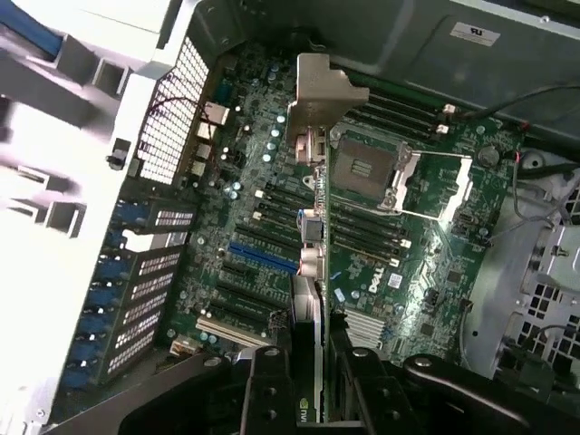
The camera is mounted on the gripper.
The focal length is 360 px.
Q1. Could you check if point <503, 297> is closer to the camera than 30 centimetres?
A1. No

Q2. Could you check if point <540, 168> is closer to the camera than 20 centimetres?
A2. No

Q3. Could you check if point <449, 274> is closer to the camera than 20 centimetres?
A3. No

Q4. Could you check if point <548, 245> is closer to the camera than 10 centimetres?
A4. No

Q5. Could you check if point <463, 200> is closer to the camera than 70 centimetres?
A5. Yes

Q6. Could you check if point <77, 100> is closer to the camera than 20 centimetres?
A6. No

